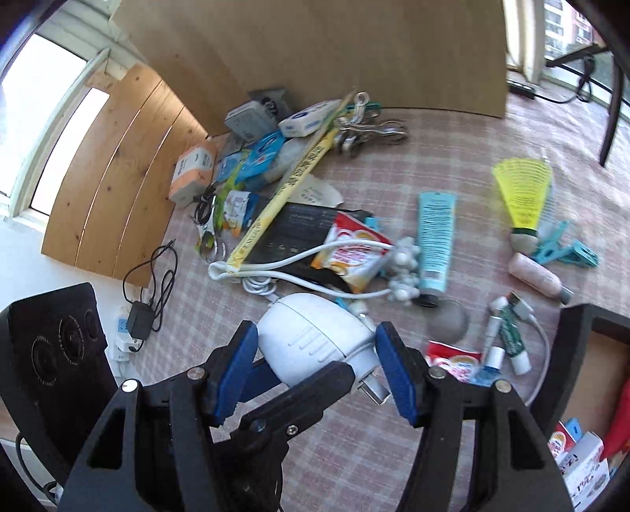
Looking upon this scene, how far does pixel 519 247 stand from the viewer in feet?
0.495

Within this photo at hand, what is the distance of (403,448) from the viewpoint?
16.4cm

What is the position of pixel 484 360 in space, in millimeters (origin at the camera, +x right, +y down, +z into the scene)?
(138, 80, 151)

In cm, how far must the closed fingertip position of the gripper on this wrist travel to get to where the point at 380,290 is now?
10.6

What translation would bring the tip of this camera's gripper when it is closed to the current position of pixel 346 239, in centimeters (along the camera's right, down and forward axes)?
(2.6, -5.7, 8.9)

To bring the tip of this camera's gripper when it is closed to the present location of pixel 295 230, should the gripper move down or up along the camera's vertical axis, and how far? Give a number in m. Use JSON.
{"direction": "up", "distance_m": 0.069}

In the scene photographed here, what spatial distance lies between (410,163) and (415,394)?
23.5 centimetres

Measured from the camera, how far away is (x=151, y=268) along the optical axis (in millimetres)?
405

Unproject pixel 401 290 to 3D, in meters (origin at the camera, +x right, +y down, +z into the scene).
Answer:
(0.061, 0.020, 0.165)

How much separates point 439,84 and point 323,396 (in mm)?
313

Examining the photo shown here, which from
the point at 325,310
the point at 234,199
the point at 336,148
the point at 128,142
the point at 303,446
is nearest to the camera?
the point at 325,310

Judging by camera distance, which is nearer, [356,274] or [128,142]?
[356,274]

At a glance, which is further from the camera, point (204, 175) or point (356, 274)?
point (204, 175)

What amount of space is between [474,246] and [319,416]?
190 mm

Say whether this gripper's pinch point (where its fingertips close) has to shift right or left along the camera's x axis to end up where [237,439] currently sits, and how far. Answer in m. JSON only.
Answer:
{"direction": "left", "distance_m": 0.029}

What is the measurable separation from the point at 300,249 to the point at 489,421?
213 millimetres

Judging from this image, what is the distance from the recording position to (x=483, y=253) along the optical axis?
179mm

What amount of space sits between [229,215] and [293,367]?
0.252 metres

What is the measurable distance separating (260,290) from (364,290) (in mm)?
112

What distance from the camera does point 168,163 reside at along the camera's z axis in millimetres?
414

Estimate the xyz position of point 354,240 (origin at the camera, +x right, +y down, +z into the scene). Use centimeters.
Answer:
(3.3, -1.9, 20.3)

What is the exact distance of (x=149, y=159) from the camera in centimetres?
37.9

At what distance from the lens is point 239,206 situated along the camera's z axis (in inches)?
11.57

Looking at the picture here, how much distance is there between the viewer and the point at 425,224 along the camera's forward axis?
0.667 feet

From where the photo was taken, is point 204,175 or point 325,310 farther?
point 204,175

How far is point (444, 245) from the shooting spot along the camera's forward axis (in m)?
0.186

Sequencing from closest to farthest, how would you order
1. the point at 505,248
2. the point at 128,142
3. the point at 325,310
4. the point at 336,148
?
1. the point at 325,310
2. the point at 505,248
3. the point at 336,148
4. the point at 128,142
